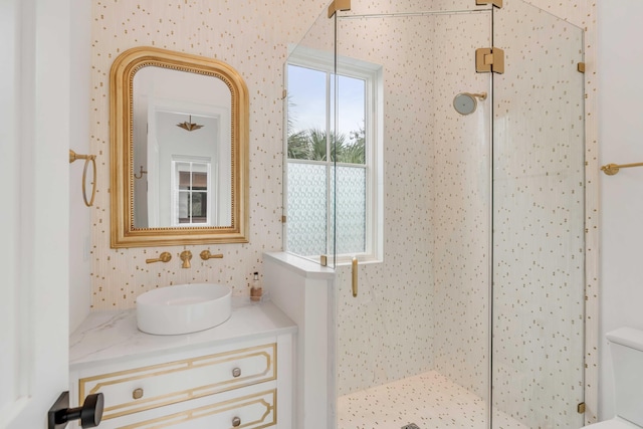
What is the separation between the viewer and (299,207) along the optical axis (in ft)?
6.39

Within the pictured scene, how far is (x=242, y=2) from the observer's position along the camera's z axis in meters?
1.94

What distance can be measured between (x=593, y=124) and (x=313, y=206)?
4.79 feet

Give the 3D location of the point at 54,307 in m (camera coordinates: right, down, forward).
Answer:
(-0.47, 0.16, 0.56)

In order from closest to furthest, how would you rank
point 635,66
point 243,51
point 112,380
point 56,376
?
point 56,376 → point 112,380 → point 635,66 → point 243,51

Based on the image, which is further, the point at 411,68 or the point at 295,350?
the point at 411,68

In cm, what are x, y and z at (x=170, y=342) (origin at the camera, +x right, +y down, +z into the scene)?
(-61, 52, 130)

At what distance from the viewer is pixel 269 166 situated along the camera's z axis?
2045 mm

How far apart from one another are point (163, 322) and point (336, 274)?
78cm

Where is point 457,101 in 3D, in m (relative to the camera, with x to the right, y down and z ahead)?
(0.76, -0.63, 1.78)

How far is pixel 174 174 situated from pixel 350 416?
168 cm

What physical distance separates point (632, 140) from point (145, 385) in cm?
230

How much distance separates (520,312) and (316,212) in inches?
46.6

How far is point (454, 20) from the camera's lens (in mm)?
1744

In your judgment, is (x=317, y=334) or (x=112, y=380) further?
(x=317, y=334)

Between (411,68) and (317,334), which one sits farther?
(411,68)

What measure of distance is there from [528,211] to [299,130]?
134 cm

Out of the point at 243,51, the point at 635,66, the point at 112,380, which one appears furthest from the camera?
the point at 243,51

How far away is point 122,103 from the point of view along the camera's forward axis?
167cm

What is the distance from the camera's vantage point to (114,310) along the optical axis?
5.44 feet

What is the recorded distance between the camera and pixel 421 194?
6.18 ft

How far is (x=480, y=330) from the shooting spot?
1.72 m

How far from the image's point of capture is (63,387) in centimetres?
59
